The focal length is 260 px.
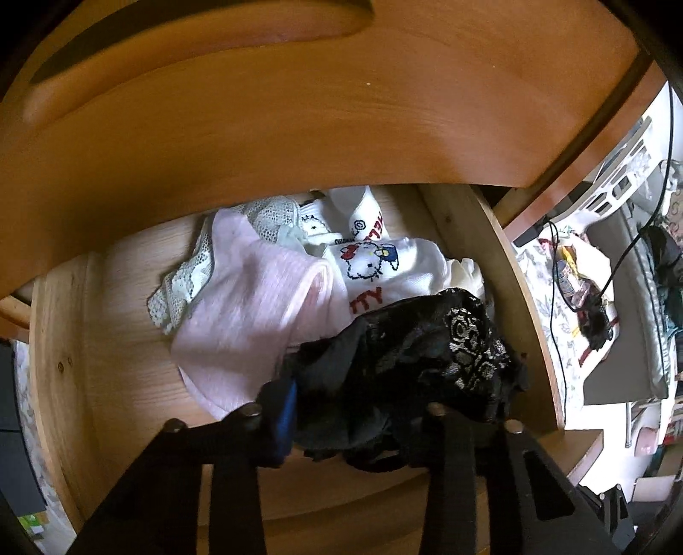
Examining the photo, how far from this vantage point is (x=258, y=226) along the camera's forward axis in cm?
15.6

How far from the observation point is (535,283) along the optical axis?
17.52 inches

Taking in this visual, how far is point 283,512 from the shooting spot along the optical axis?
0.130m

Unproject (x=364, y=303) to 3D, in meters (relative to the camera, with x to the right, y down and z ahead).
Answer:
(0.014, 0.006, 0.144)

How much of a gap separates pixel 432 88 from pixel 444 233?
17.3 centimetres

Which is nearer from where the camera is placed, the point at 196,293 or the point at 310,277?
the point at 310,277

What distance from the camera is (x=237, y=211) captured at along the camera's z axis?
0.160m

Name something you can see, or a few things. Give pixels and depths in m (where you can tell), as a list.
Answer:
- white Hello Kitty sock (376, 265): 0.158 m
- pink ribbed cloth (252, 316): 0.124 m
- open wooden drawer (86, 342)
- black lace garment (410, 359)

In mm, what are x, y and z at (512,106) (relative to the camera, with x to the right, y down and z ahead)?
(67, -72, 65)

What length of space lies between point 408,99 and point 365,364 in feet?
0.318

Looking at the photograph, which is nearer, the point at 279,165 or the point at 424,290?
the point at 279,165

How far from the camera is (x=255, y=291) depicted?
0.127 m

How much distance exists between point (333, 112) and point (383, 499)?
0.691ft

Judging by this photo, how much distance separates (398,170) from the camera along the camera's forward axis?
9.7 cm

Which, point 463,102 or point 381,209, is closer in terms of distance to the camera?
point 463,102

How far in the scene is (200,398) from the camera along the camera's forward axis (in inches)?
5.59

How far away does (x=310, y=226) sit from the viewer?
0.624ft

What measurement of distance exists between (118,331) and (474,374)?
0.240 meters
